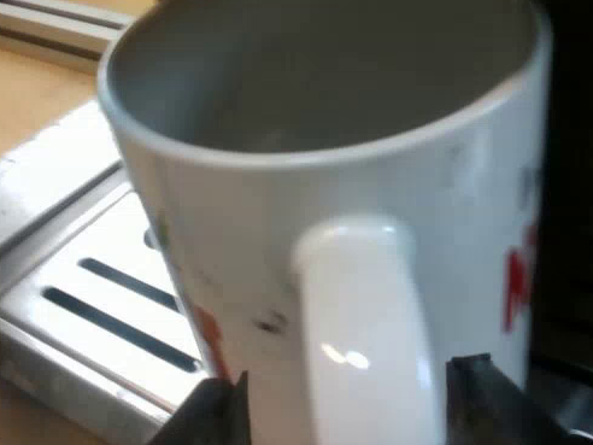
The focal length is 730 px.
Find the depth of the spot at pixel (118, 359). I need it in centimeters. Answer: about 21.5 cm
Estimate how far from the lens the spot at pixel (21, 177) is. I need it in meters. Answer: about 0.307 m
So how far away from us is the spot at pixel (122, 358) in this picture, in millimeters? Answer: about 215 mm
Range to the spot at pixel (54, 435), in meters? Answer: about 0.218 m
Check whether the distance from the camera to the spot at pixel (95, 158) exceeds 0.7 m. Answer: no
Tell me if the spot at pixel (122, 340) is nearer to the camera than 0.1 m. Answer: no
